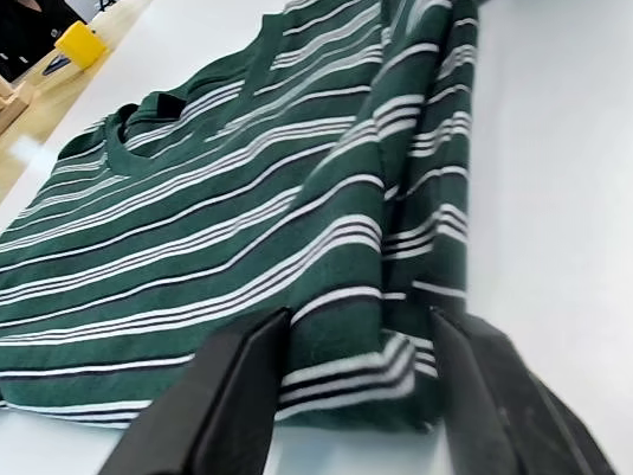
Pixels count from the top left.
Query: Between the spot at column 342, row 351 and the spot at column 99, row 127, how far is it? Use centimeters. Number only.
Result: 35.1
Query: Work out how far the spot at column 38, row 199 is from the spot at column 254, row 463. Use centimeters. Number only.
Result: 36.1
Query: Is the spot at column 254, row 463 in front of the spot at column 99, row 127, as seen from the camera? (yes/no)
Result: yes
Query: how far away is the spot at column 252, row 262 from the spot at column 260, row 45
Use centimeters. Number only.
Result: 18.1
